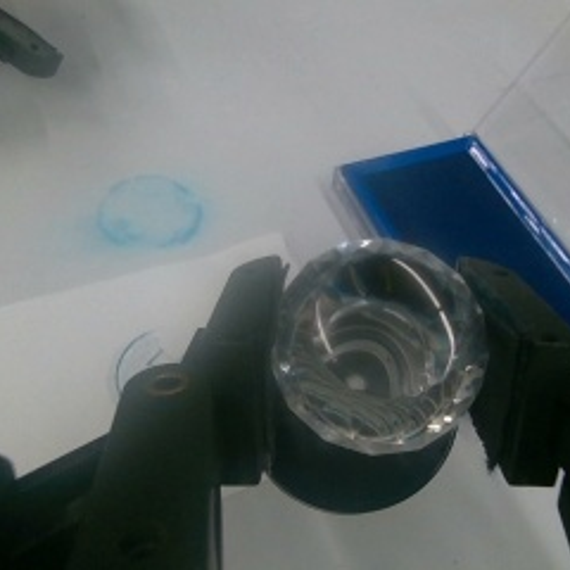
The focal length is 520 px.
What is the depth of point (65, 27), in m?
0.312
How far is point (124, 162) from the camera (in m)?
0.263
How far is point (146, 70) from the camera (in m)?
0.302
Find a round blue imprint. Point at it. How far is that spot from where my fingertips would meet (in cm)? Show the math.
Where the fingertips would meet: at (367, 315), depth ~ 11.2 cm
Round blue imprint: at (150, 212), depth ~ 24.9 cm
Ahead = object depth - fingertip depth = 24.9 - 11.2 = 13.7 cm
Right of the fingertips ~ -9.4 cm
Down from the fingertips ~ -4.1 cm
Total distance = sqrt(ahead**2 + right**2 + down**2) = sqrt(13.7**2 + (-9.4)**2 + (-4.1)**2) = 17.1 cm
